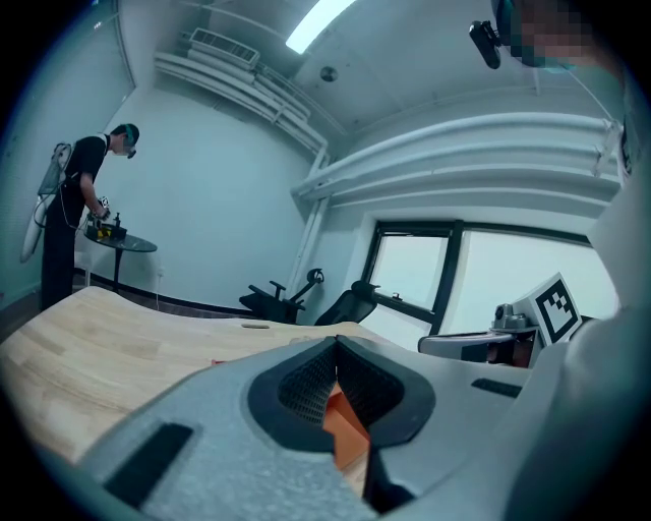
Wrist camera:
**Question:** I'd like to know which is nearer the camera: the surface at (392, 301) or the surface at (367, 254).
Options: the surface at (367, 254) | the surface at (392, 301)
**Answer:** the surface at (392, 301)

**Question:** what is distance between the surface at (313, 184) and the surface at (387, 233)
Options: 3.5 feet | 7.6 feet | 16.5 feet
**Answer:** 3.5 feet

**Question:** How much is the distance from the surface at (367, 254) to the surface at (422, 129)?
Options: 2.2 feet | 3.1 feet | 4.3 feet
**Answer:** 4.3 feet

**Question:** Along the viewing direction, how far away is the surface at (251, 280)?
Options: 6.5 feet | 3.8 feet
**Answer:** 6.5 feet

